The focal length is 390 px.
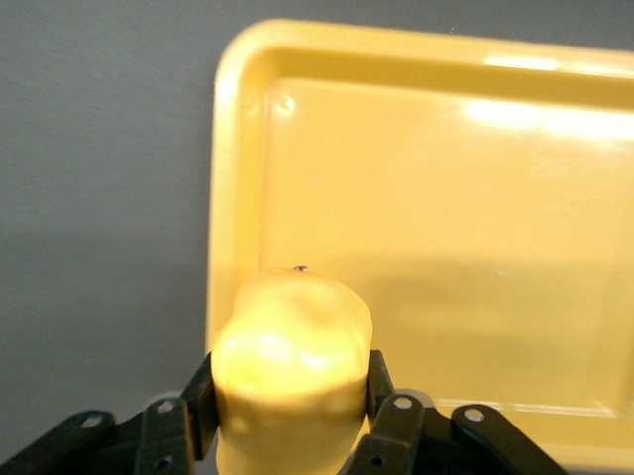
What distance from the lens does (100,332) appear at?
0.885 ft

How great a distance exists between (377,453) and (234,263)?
165 millimetres

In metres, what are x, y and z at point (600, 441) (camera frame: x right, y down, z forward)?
(0.192, 0.137, 0.261)

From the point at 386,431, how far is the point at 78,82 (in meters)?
0.267

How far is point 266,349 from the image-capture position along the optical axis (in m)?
0.139

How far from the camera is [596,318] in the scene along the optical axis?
0.267 metres

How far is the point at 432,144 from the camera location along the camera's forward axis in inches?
9.65

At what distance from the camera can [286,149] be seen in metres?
0.244

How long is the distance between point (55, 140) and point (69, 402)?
187 millimetres

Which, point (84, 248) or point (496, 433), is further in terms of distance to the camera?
point (84, 248)

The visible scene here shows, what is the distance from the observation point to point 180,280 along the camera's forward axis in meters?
0.263

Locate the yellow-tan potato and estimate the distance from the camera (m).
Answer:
(292, 336), 0.142 m

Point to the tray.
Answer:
(446, 198)

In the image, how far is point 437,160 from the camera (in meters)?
0.247

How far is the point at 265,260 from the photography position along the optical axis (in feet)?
0.839

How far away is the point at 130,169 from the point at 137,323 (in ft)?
0.349

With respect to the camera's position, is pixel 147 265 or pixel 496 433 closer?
pixel 496 433

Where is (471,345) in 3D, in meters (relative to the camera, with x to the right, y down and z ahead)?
(0.106, 0.073, 0.269)

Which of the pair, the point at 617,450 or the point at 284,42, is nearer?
the point at 284,42
